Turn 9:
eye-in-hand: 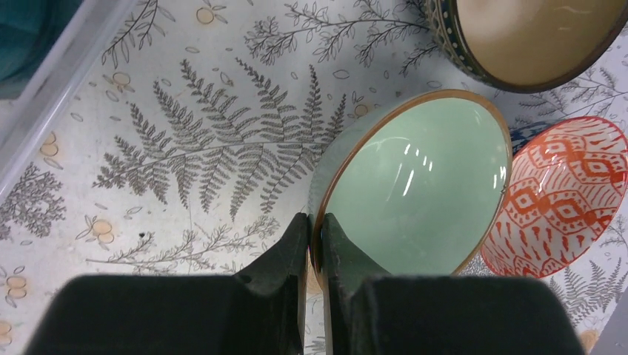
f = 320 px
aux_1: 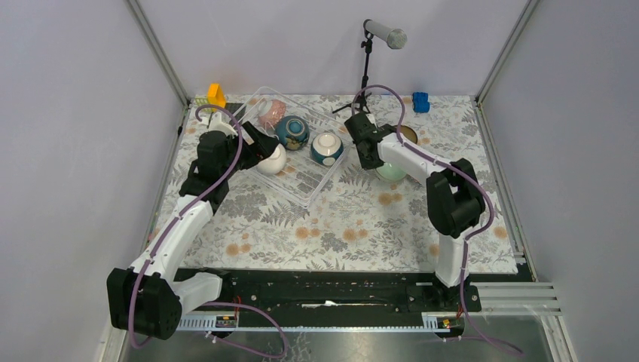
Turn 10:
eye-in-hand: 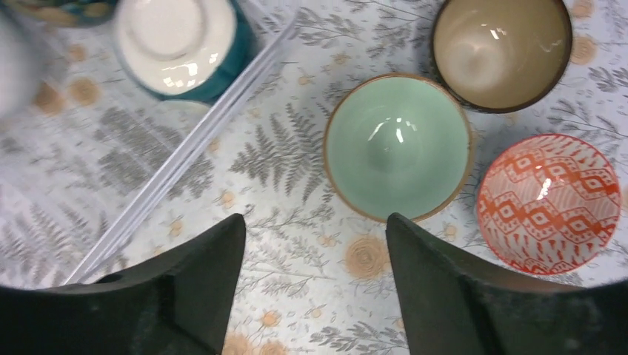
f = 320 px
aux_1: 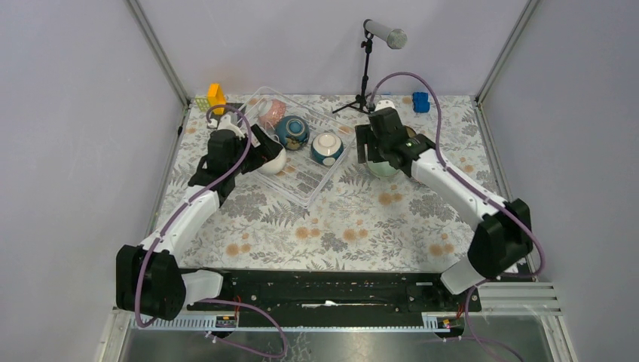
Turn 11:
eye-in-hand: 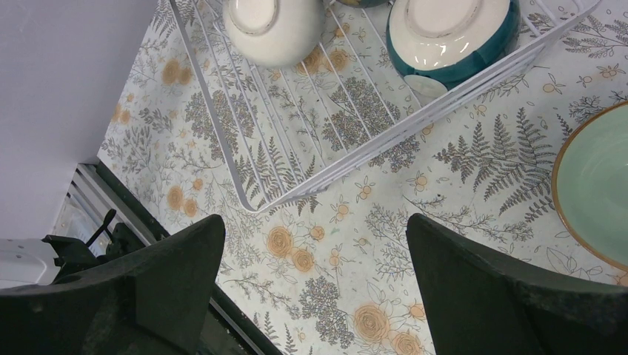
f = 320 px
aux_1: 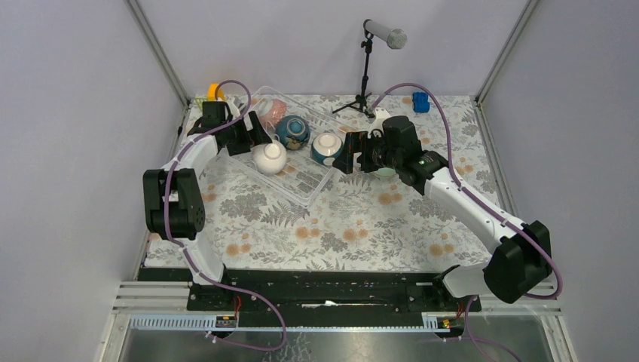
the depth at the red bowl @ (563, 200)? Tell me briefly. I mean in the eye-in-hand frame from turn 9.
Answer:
The red bowl @ (563, 200) sits 24.7 cm from the camera.
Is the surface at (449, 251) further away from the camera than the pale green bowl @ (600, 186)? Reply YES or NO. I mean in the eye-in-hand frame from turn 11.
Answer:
NO
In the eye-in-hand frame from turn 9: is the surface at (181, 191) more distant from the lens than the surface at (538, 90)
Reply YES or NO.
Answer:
YES
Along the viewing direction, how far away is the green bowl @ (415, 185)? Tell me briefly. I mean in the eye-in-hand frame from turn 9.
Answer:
The depth of the green bowl @ (415, 185) is 18.1 cm.
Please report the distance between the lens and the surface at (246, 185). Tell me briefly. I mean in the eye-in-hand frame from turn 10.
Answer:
Along the camera's viewing axis, the surface at (246, 185) is 32.4 cm out.
